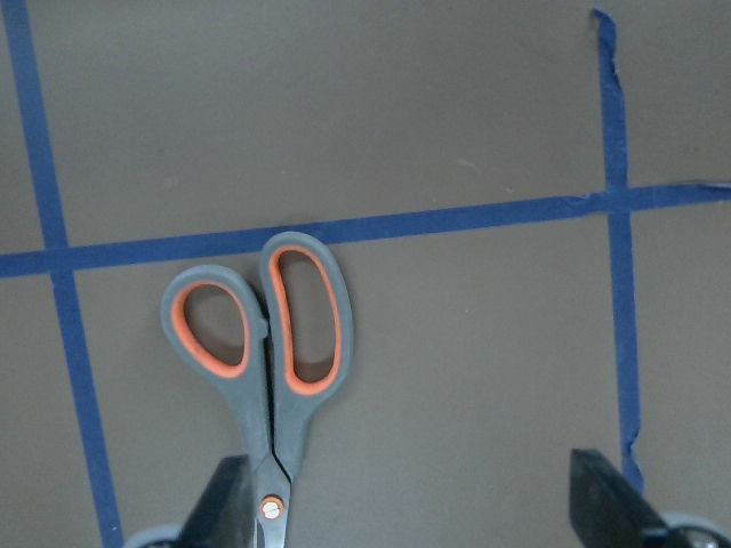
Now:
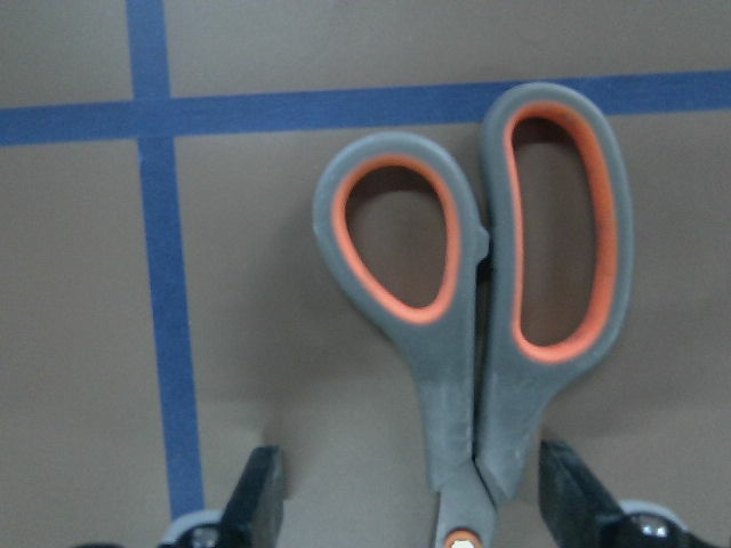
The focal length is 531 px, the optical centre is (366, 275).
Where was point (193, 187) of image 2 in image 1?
[88, 301]
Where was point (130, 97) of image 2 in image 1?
[43, 248]
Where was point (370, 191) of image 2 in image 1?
[198, 297]
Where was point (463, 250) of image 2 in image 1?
[250, 335]
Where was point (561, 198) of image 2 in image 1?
[315, 293]
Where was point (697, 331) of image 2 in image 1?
[405, 367]
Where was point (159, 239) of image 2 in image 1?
[69, 333]
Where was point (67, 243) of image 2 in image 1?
[11, 340]
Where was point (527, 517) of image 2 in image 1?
[315, 485]
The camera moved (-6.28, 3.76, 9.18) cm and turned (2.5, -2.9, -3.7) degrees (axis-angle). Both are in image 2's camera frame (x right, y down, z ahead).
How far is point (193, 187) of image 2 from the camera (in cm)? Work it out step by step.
In image 1: (88, 301)
Lens distortion: small
Corrected for the turn = (88, 301) rotated by (-2.5, 2.9, 3.7) degrees = (119, 307)
Parallax in y = 307 − 187 = 120 px
Pixels from centre = 307 − 275 = 32 px
Depth = (focal length × move down − pixels from centre × move ahead) ÷ parallax = (531 × 3.76 − 32 × 9.18) ÷ 120 = (1996.56 − 293.76) ÷ 120 = 1702.8 ÷ 120 = 14.2 cm
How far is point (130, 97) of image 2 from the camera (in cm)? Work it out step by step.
In image 1: (43, 248)
Lens distortion: small
Corrected for the turn = (43, 248) rotated by (-2.5, 2.9, 3.7) degrees = (81, 252)
Parallax in y = 252 − 97 = 155 px
Pixels from centre = 252 − 275 = -23 px
Depth = (focal length × move down − pixels from centre × move ahead) ÷ parallax = (531 × 3.76 − (-23) × 9.18) ÷ 155 = (1996.56 − (-211.14)) ÷ 155 = 2207.7 ÷ 155 = 14.2 cm
